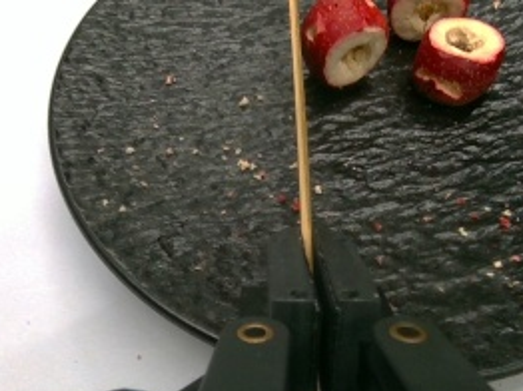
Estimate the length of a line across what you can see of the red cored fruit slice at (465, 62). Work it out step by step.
Physical span ≈ 2.7 cm
Edge pixels: (418, 47), (496, 73)
Span in pixels = √((496 − 418)² + (73 − 47)²) = 82 px
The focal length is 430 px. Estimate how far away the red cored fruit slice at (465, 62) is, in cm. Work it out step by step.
Distance = focal length × physical span ÷ span in pixels = 430 × 2.7 ÷ 82 = 14.2 cm
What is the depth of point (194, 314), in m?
0.107
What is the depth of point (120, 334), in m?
0.128
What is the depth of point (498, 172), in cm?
14.3
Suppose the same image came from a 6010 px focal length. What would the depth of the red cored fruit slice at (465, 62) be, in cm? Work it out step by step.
Distance = focal length × physical span ÷ span in pixels = 6010 × 2.7 ÷ 82 = 197.9 cm
